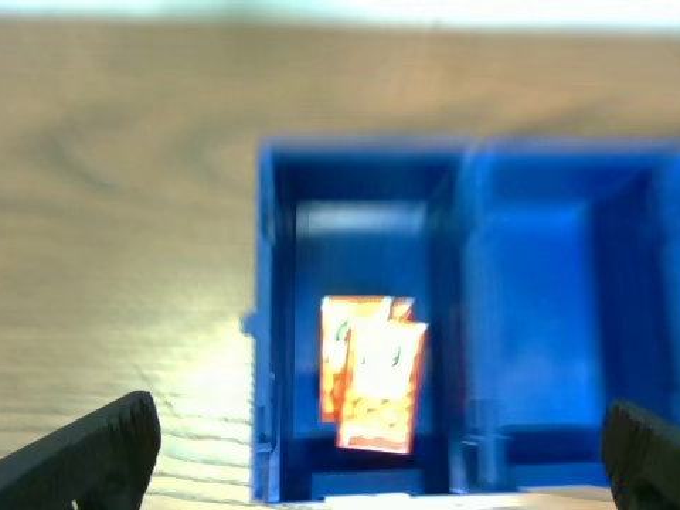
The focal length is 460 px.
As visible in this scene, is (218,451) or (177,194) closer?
(218,451)

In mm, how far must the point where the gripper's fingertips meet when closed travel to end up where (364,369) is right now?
128

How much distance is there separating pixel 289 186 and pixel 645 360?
0.206m

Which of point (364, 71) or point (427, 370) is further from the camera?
point (364, 71)

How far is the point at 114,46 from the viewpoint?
1.017 ft

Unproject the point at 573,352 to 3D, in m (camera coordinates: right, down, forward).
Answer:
(0.143, 0.059, 0.271)

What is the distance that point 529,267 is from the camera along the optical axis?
281 millimetres

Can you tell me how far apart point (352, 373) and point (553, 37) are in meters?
0.272

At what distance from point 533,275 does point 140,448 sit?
0.808 ft

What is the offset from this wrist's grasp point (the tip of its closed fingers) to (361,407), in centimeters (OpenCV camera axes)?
(0.4, 3.8, 12.6)

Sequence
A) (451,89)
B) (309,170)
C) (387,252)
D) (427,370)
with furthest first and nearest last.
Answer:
(451,89) → (387,252) → (427,370) → (309,170)

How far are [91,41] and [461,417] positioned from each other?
1.059 ft

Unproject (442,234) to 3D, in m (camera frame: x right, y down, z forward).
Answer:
(0.055, -0.011, 0.241)

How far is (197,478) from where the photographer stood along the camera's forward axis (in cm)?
26.1

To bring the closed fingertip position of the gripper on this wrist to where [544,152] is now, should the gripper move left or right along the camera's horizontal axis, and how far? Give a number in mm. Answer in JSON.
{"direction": "right", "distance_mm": 91}

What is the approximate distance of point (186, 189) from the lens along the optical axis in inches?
11.52

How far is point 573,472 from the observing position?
234 mm

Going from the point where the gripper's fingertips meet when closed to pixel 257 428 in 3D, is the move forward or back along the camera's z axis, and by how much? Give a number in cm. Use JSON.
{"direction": "forward", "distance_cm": 8.9}

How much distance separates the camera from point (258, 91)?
1.001 ft

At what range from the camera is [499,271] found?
280mm

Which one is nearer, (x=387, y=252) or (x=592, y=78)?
(x=387, y=252)

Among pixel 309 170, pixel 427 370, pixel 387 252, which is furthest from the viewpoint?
pixel 387 252

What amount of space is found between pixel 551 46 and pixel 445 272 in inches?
7.84

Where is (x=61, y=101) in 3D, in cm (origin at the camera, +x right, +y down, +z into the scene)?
(-17.7, -9.8, 30.3)

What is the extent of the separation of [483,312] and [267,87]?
0.207 meters

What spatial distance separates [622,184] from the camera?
0.242m

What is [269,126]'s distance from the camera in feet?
0.986
